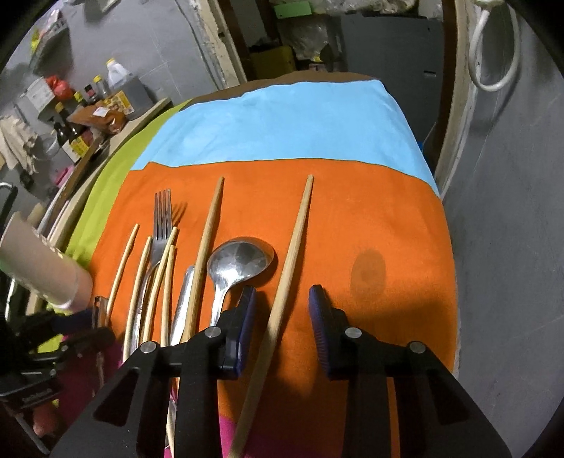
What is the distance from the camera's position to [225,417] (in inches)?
3.48

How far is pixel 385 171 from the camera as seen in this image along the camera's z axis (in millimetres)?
146

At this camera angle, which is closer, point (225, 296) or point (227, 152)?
point (225, 296)

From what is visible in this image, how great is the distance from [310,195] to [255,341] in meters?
0.103

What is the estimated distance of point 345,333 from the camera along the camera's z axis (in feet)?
0.245

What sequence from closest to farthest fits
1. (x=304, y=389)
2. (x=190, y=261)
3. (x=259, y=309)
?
(x=304, y=389) < (x=259, y=309) < (x=190, y=261)

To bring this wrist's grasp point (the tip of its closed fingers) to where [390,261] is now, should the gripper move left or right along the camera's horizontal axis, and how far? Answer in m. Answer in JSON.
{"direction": "right", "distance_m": 0.064}

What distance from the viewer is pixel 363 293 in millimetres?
111

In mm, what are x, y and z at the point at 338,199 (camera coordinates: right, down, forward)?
(40, -25, 144)

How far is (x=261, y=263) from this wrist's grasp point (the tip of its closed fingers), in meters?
0.023

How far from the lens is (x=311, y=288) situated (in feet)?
0.374

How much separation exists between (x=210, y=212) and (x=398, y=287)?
144mm

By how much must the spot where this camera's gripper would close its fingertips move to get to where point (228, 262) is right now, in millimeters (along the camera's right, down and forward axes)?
(-33, -20, 2)

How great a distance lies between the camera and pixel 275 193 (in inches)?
6.35

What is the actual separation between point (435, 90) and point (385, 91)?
856 mm

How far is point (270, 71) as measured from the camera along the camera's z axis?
1.186 metres

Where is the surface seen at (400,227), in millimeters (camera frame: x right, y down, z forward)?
(78, -5, 124)

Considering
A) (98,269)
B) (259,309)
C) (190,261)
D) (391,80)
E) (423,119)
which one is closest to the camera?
(259,309)

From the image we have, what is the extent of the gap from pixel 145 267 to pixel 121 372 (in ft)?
0.427

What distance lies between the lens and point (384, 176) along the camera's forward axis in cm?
14.4

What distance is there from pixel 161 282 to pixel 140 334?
47mm

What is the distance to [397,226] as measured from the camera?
125mm

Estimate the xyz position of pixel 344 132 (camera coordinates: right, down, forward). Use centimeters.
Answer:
(6.0, -9.5, 17.9)

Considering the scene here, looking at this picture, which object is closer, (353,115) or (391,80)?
(353,115)

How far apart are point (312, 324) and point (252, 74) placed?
765mm

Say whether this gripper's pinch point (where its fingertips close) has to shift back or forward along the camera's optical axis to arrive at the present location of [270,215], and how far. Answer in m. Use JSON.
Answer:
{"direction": "forward", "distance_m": 0.024}

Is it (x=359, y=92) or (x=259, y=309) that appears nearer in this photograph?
(x=259, y=309)
